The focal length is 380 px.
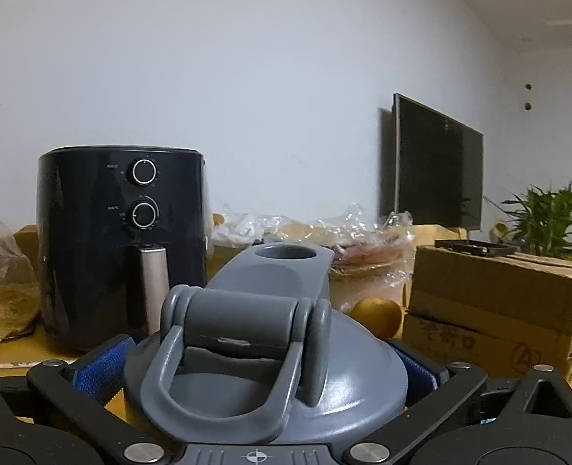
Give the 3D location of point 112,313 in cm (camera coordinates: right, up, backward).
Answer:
(-22.4, -10.4, -45.3)

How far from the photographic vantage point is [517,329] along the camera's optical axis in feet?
1.159

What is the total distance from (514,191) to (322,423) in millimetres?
3132

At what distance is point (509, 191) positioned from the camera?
2.523m

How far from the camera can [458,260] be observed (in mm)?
425

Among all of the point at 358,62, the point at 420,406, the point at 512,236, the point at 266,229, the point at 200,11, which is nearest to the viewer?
the point at 420,406

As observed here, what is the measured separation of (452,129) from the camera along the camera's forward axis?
66.44 inches

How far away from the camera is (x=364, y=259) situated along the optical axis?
0.562 m

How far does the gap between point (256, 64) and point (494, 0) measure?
6.353 ft

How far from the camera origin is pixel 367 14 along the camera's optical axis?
1.382 metres

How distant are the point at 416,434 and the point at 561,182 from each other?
3.213 meters

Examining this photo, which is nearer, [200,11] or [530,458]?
[530,458]

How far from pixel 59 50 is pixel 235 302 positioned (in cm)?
93.6

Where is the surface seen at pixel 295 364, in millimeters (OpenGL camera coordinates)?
(2, -27, -75)

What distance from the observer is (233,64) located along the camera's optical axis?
1.031 meters

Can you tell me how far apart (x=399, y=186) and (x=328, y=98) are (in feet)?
1.460

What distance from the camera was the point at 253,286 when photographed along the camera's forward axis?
0.104 meters

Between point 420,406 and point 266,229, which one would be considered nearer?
point 420,406

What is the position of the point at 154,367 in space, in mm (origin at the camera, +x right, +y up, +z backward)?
(-28, -29, -76)

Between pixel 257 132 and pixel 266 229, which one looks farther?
pixel 257 132

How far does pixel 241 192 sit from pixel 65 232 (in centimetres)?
69.5

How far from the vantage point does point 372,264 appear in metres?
0.566

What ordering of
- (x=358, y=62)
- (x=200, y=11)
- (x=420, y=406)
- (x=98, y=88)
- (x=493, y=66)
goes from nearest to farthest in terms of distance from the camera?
(x=420, y=406), (x=98, y=88), (x=200, y=11), (x=358, y=62), (x=493, y=66)
